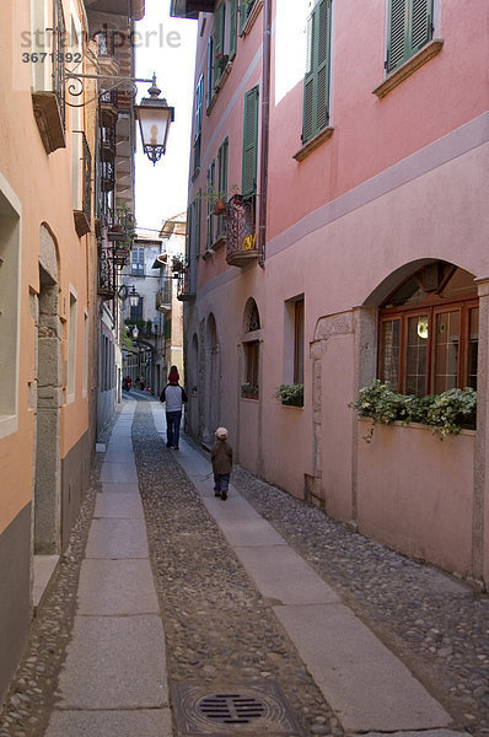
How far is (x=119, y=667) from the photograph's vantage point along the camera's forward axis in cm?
432

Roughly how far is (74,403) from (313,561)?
3039 millimetres

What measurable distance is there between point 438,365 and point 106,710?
449 centimetres

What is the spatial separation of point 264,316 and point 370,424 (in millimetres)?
4730

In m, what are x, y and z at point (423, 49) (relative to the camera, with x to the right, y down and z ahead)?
(1.58, -2.82, 6.65)

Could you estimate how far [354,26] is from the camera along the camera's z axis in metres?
8.41

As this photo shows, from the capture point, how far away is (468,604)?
5.39 meters

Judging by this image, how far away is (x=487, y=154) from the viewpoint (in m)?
5.73

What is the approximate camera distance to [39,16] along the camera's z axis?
4949mm

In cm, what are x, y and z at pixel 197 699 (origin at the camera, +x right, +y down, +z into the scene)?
(-25, 175, 396)

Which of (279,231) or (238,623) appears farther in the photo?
(279,231)

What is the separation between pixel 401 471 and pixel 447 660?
2704 mm

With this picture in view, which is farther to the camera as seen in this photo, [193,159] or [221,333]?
[193,159]

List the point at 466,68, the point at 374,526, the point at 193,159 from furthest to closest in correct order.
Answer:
the point at 193,159
the point at 374,526
the point at 466,68

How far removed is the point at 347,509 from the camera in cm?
837

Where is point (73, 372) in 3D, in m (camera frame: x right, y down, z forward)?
(-1.85, 0.05, 8.12)

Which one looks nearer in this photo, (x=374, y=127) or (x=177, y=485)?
(x=374, y=127)

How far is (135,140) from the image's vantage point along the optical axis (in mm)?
22156

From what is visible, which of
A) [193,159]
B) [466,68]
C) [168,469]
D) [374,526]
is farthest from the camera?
[193,159]

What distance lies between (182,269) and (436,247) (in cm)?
1508

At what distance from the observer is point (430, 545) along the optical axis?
646 cm

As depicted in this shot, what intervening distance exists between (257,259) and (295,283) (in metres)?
2.18

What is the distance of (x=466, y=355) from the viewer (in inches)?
256
